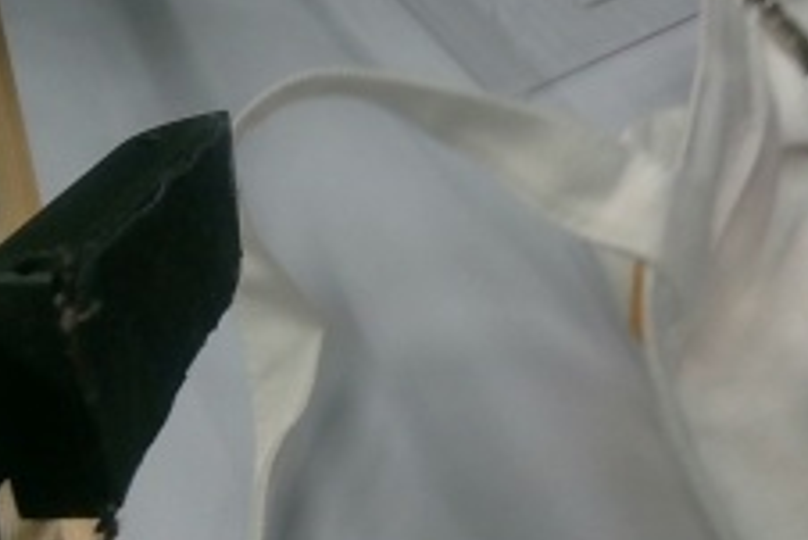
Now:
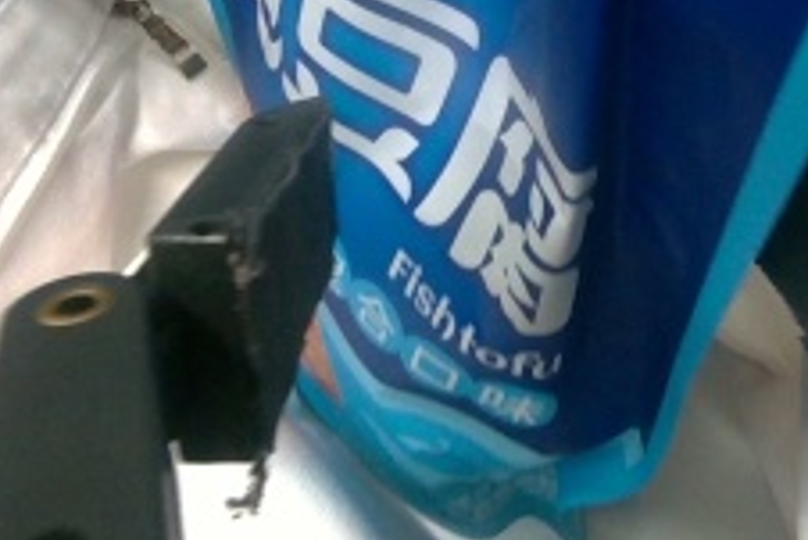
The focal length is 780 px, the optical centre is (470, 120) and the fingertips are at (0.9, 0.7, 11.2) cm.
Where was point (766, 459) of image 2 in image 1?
out of view
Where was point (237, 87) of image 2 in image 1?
out of view
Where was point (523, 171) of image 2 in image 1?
out of view
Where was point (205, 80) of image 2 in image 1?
out of view
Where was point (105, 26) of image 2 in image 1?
[743, 10]
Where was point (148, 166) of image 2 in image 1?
[779, 160]
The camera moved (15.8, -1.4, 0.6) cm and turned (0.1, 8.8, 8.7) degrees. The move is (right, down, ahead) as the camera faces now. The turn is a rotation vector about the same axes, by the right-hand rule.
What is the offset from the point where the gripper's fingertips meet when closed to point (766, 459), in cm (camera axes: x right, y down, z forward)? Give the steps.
Same point in image 1: out of view, so can't triangulate
Depth ≈ 20.1 cm
Right of the camera = (x - centre x) × depth / focal length = (766 - 470) × 20.1 / 780 = 7.6 cm
Down from the camera = (y - centre y) × depth / focal length = (459 - 120) × 20.1 / 780 = 8.7 cm
From the fingertips = (right, down, depth) - fingertips = (7.6, 8.7, 20.1) - (0.9, 0.7, 11.2) = (6.7, 8.0, 8.9) cm
Would the fingertips close on that exact spot? no
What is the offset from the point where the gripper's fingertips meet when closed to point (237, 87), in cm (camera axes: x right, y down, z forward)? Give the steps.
Same point in image 1: out of view, so can't triangulate
Depth ≈ 25.9 cm
Right of the camera = (x - centre x) × depth / focal length = (237 - 470) × 25.9 / 780 = -7.7 cm
Down from the camera = (y - centre y) × depth / focal length = (87 - 120) × 25.9 / 780 = -1.1 cm
From the fingertips = (right, down, depth) - fingertips = (-7.7, -1.1, 25.9) - (0.9, 0.7, 11.2) = (-8.6, -1.8, 14.7) cm
Would the fingertips close on that exact spot? no
